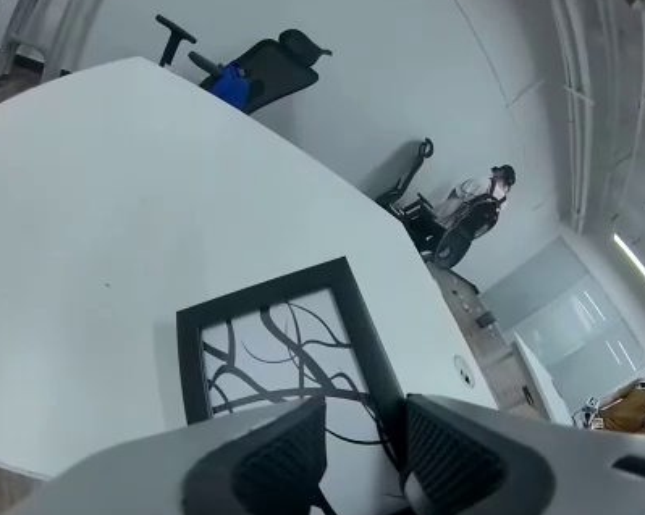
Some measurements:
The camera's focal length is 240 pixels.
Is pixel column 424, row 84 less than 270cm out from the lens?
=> Yes
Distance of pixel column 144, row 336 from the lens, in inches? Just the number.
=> 5.5
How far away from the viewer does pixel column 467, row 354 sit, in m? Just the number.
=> 0.429
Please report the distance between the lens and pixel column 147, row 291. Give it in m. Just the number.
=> 0.161
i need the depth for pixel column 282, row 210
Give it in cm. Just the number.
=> 34.7
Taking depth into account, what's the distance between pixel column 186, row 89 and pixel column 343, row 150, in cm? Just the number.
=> 197.9
